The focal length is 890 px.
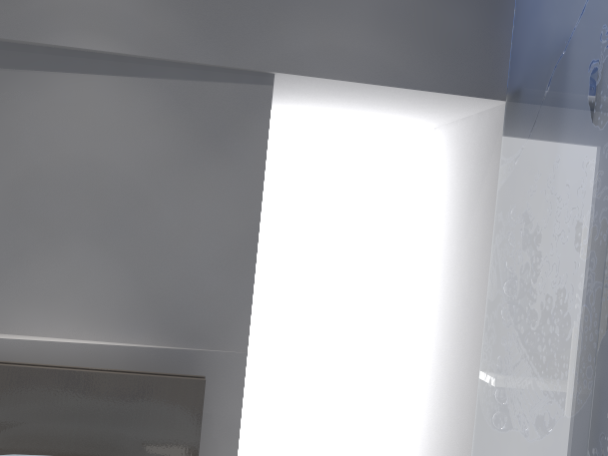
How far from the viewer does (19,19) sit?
3.28 meters

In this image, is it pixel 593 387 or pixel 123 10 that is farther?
pixel 123 10

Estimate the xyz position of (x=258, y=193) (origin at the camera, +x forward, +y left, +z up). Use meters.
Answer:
(3.47, 0.18, 0.14)

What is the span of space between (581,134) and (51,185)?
193cm

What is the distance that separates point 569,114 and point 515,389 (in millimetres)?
995

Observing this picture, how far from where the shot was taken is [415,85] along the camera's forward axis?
3532 millimetres

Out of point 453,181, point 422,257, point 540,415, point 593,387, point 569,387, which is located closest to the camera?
point 593,387

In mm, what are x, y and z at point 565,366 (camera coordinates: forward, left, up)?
(2797, -826, -438)

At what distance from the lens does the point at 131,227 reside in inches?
134

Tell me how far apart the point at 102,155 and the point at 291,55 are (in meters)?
0.82

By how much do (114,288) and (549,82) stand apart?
179 cm

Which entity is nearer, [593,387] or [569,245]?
[593,387]

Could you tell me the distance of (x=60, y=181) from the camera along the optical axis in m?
3.37

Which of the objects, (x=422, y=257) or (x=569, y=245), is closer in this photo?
(x=569, y=245)

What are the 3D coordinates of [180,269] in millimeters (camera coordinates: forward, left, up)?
(3430, 480, -163)

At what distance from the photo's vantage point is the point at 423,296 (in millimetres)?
4566

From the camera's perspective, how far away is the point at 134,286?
11.2 ft

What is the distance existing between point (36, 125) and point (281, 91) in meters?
1.09

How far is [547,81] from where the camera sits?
3.17 m

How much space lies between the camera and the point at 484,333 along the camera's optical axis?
3552mm

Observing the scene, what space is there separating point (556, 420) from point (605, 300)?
1.66 ft

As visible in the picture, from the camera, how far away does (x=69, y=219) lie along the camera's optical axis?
11.1 ft

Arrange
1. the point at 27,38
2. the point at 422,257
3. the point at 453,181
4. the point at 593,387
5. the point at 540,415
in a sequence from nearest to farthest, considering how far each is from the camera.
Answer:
the point at 593,387 → the point at 540,415 → the point at 27,38 → the point at 453,181 → the point at 422,257
